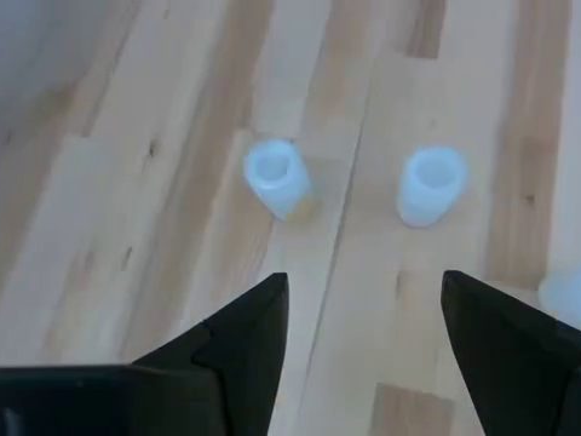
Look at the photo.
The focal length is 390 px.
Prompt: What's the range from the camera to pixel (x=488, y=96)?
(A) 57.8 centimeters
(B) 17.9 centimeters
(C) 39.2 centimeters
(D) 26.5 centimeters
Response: D

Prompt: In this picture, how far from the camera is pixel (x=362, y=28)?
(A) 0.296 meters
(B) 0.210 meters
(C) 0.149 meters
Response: A

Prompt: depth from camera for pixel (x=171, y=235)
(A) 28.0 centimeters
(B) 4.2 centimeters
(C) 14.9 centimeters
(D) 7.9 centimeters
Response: A

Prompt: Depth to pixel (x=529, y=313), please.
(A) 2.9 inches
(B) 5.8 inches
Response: A

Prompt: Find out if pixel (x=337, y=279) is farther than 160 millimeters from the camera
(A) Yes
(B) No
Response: A

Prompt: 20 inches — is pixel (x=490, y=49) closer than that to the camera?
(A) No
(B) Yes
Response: B

